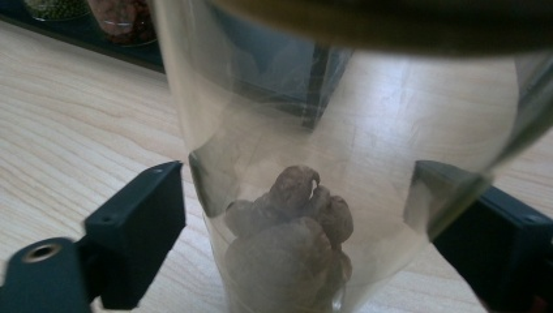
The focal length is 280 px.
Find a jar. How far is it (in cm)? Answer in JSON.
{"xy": [121, 16], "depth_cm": 25.1}
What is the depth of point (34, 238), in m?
0.152
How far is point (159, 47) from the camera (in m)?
0.267
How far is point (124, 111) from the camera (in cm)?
22.4
